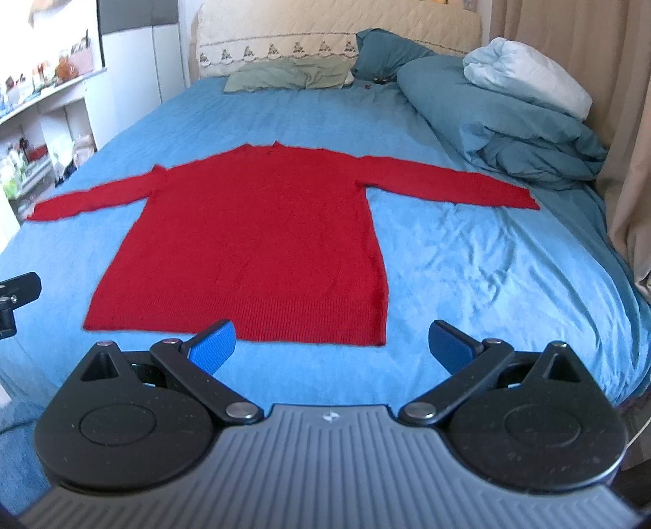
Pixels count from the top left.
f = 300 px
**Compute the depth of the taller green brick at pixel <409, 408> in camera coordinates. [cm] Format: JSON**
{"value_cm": null}

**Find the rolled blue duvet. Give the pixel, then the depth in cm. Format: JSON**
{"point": [504, 122], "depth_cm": 62.3}

